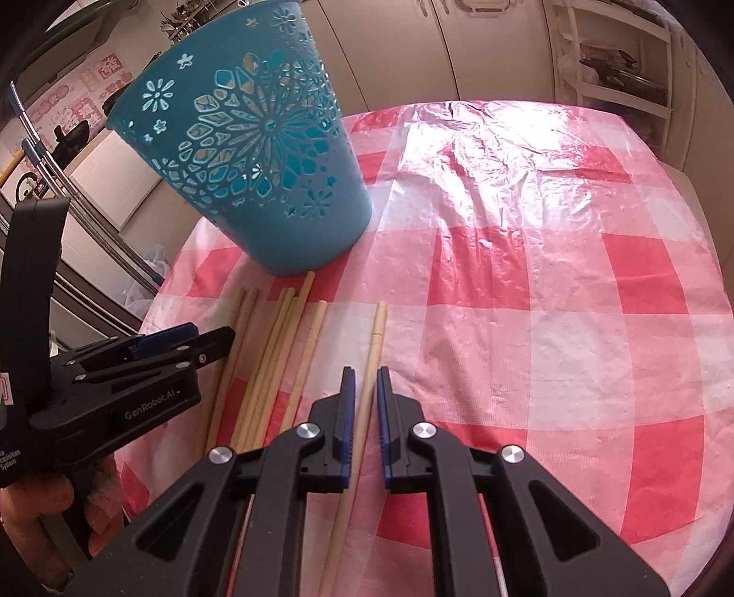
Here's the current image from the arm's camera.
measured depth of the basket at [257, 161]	11.1 cm
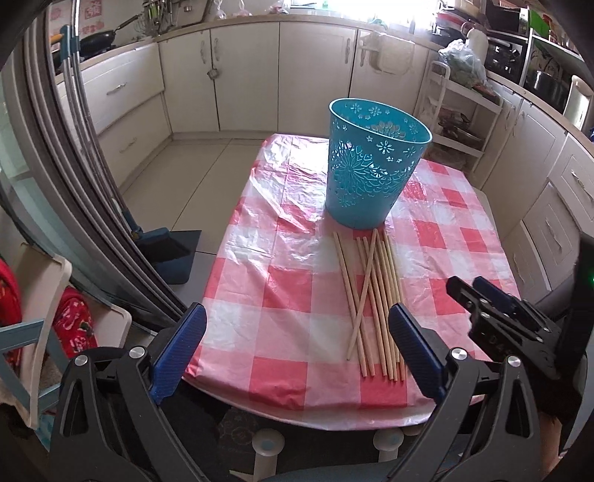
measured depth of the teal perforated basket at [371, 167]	23.2 cm
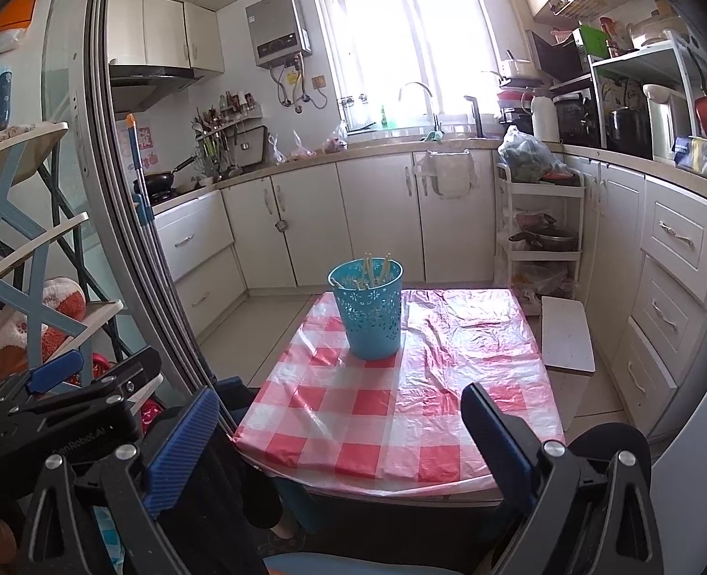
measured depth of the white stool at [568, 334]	70.8 cm
